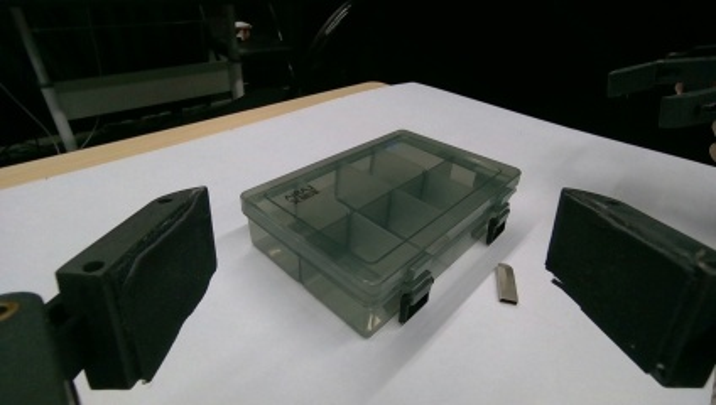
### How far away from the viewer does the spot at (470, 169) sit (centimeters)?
34.7 centimeters.

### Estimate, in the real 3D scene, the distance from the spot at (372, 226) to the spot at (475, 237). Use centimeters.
10.2 centimeters.

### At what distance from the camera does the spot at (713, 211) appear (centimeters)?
38.6 centimeters.

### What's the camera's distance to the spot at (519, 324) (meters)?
0.245 meters.

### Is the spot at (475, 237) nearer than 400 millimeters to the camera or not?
Yes.

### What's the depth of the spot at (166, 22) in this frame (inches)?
70.3 inches.

